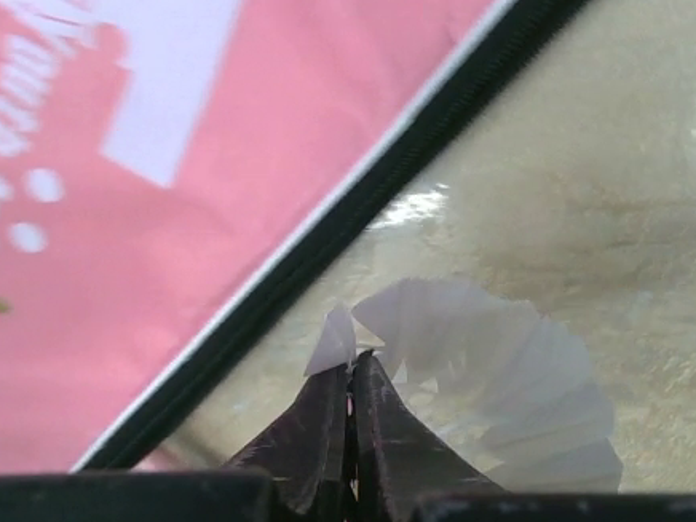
Checking the spot at pixel <538, 134> against the spot at pixel <229, 427>, the one with less depth is the spot at pixel <538, 134>.
The spot at pixel <176, 35> appears at a camera distance of 7.3 inches.
Along the depth axis, the spot at pixel <629, 463> lies beyond the spot at pixel <639, 141> by 1.5 inches.
The real-world distance between the spot at pixel <564, 230> and the spot at pixel <629, 463> is approximately 3.4 inches.
The image puts the spot at pixel <564, 230> at a depth of 7.3 inches.
The estimated depth of the spot at pixel <447, 141> from the camera is 7.1 inches.
Measured in 3D, the distance from the spot at pixel <229, 427> to the spot at pixel <639, 141> is 7.8 inches.
